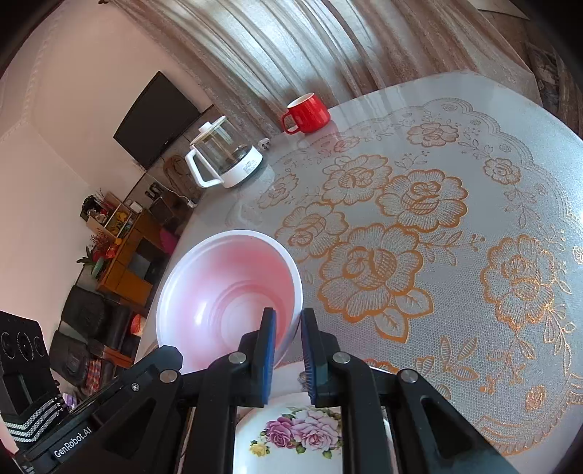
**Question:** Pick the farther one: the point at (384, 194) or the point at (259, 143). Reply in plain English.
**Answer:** The point at (259, 143) is deeper.

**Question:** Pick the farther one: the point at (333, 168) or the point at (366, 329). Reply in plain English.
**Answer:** The point at (333, 168) is deeper.

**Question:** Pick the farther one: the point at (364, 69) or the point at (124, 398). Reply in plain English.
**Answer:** The point at (364, 69) is deeper.

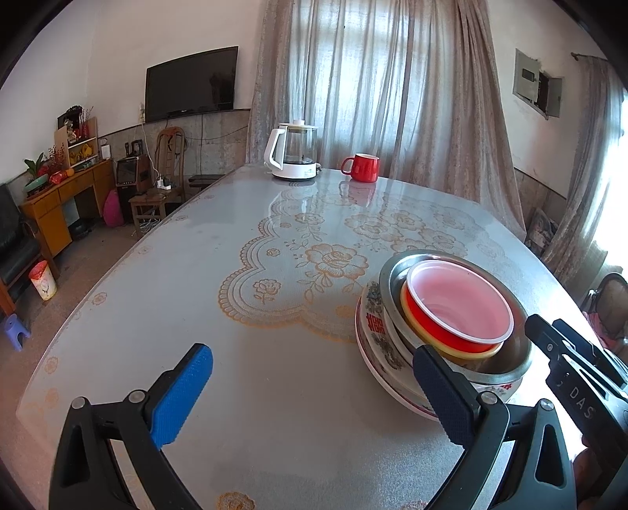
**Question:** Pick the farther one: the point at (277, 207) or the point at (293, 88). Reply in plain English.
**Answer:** The point at (293, 88) is deeper.

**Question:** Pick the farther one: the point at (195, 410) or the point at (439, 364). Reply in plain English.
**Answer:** The point at (195, 410) is deeper.

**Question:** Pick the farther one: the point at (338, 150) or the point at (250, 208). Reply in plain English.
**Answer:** The point at (338, 150) is deeper.

